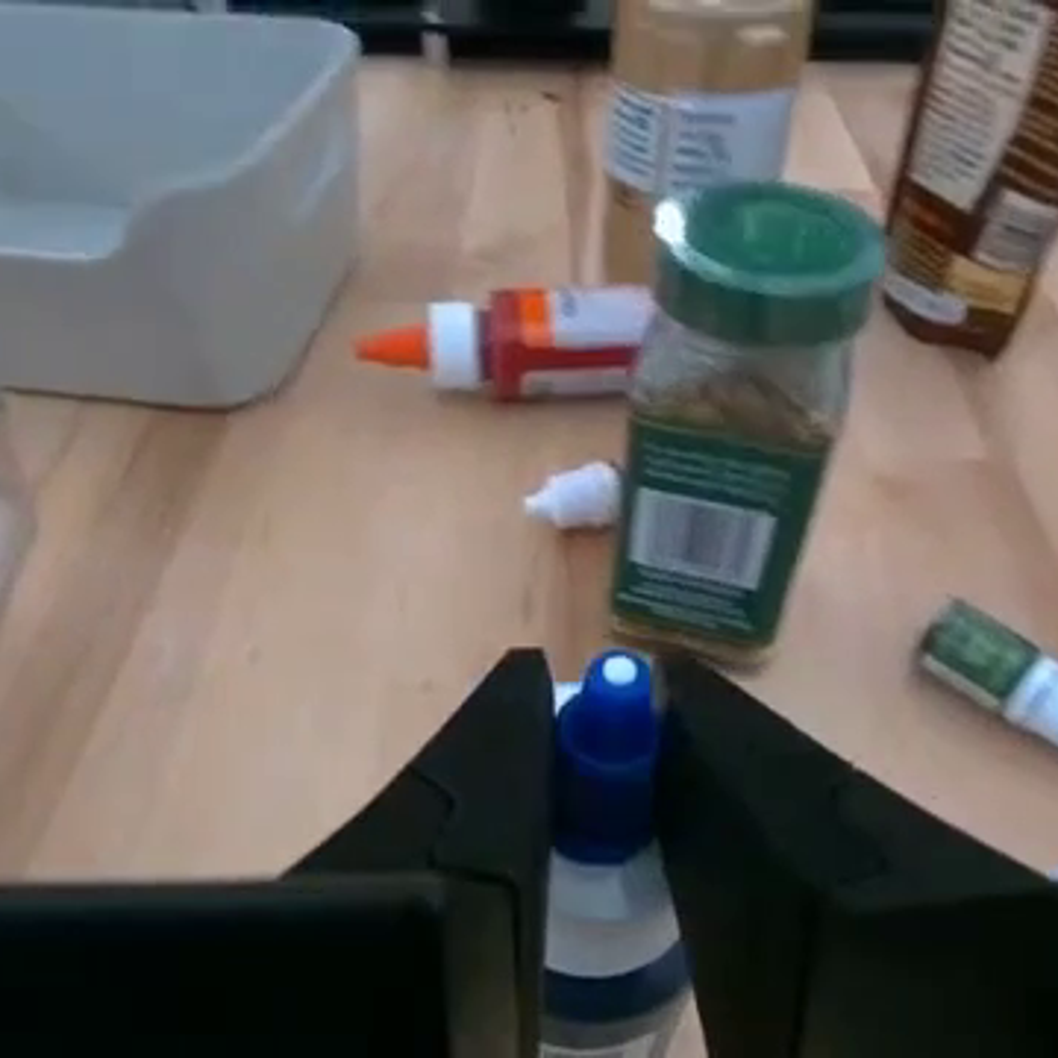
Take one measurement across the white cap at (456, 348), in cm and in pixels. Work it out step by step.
Real size ≈ 2.7 cm
Opposite edges: (456, 304), (456, 389)
Size in pixels = 389 - 304 = 85 px
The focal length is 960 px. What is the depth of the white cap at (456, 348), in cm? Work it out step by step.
Depth = focal length * real size / size in pixels = 960 * 2.7 / 85 = 30.5 cm
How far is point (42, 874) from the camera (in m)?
0.201
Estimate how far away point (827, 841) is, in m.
0.063
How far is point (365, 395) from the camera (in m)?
0.321
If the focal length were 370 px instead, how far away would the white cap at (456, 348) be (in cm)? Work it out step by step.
Depth = focal length * real size / size in pixels = 370 * 2.7 / 85 = 11.8 cm
